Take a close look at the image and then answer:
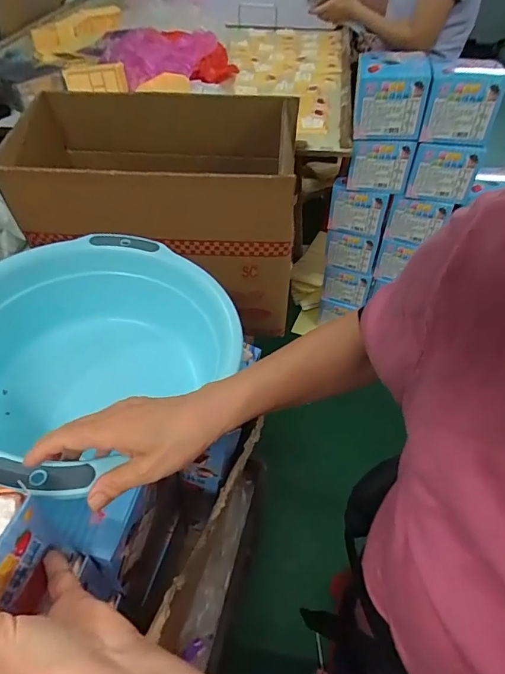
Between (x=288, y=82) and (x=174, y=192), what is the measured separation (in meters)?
0.716

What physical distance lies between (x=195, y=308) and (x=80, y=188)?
1.132 feet

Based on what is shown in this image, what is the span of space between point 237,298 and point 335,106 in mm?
586

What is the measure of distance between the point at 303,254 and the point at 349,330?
1.353 m

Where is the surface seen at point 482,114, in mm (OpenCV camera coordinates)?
(454, -438, 867)

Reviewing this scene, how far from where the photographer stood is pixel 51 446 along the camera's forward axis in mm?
329

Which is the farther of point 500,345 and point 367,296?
point 367,296

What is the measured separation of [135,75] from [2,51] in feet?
2.010

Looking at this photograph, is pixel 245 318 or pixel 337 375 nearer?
pixel 337 375

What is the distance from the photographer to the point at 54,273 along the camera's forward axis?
1.729 feet

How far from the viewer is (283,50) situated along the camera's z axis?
1.369 metres

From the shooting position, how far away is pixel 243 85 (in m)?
1.220

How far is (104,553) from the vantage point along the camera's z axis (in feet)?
1.371

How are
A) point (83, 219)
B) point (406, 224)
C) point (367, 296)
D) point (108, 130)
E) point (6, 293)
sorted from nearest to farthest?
point (6, 293) < point (83, 219) < point (108, 130) < point (406, 224) < point (367, 296)

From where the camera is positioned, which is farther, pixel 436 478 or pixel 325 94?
pixel 325 94

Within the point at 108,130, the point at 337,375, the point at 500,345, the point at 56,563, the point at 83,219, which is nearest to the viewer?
the point at 500,345

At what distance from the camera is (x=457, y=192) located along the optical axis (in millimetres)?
977

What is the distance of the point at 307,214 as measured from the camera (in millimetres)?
1774

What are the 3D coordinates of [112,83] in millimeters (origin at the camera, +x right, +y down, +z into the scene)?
(-338, -609, 1058)

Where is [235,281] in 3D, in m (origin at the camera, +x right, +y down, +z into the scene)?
(-0.034, -0.110, 0.873)

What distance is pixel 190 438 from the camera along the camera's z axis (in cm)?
34.1

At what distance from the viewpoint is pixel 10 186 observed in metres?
0.726

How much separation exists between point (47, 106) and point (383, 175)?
0.721m
